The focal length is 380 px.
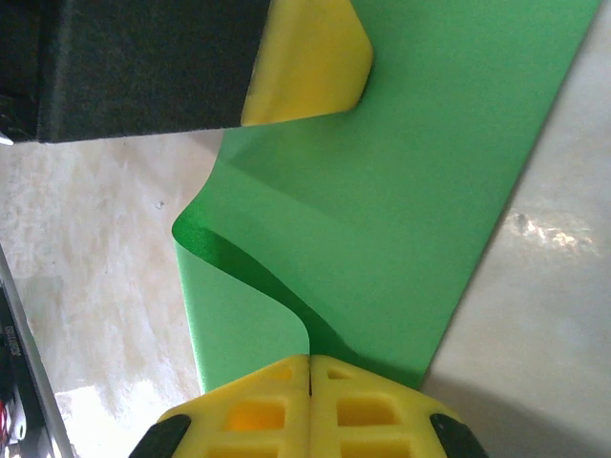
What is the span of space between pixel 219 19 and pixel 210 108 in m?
0.01

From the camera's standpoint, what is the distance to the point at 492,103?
0.247ft

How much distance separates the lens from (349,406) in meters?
0.07

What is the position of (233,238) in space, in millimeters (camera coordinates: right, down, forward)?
(-25, 2, 128)

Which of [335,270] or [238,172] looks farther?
[238,172]

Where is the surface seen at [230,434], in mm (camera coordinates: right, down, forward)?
(-12, 32, 59)

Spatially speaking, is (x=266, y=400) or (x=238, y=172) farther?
(x=238, y=172)

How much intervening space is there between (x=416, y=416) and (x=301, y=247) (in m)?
0.06

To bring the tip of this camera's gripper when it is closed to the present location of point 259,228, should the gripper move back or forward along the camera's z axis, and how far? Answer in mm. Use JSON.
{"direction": "forward", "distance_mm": 26}

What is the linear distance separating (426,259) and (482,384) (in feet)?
0.09

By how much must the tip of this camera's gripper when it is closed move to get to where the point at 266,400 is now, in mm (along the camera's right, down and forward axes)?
(-8, -4, -23)

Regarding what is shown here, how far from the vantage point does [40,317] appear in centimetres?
29.2

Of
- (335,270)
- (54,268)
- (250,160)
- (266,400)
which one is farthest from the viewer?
(54,268)

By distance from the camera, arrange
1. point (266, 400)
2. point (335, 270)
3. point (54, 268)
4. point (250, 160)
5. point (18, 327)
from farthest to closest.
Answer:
point (18, 327), point (54, 268), point (250, 160), point (335, 270), point (266, 400)

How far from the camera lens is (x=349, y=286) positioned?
0.10 metres

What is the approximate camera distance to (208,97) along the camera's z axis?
66mm

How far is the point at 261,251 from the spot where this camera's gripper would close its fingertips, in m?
0.04

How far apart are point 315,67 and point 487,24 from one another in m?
0.04

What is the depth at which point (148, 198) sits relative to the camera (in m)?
0.18

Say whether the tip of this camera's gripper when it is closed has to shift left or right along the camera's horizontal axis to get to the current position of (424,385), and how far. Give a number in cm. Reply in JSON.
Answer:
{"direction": "right", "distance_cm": 2.6}

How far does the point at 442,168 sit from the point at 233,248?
7.3cm

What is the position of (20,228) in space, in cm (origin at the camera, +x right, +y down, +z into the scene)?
(-26.7, -0.4, 34.8)

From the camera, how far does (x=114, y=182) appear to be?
203 millimetres

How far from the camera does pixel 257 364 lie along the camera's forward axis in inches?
4.58

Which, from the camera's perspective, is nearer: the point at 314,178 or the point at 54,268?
the point at 314,178

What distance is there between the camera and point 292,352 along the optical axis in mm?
107
